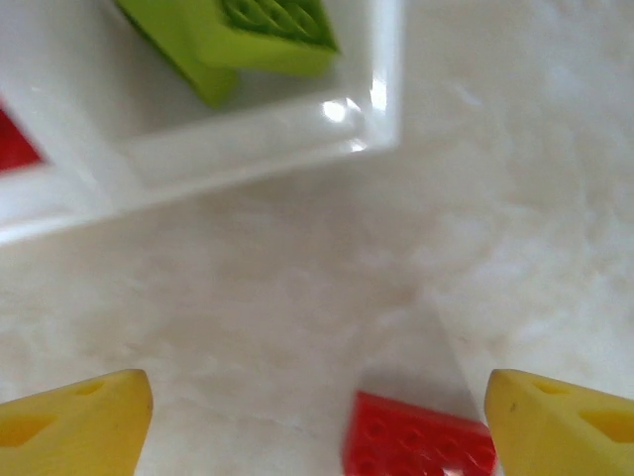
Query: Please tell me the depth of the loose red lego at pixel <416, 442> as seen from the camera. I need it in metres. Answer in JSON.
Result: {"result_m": 0.163}
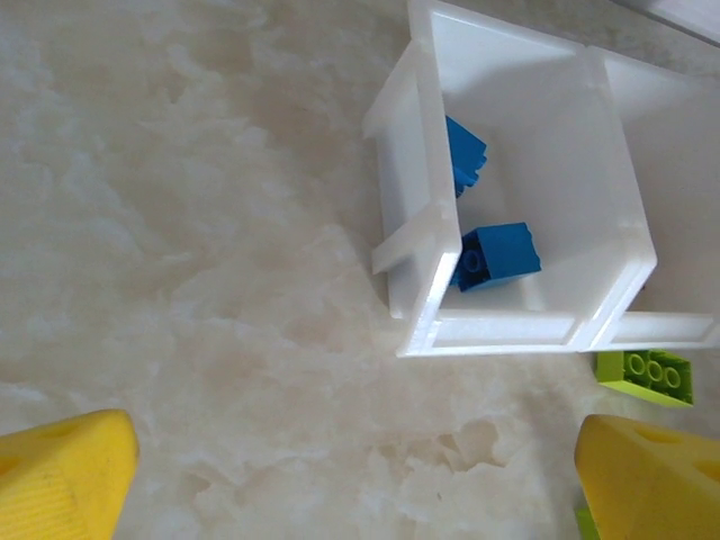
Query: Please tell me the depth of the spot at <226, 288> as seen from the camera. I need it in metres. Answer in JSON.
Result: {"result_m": 0.229}
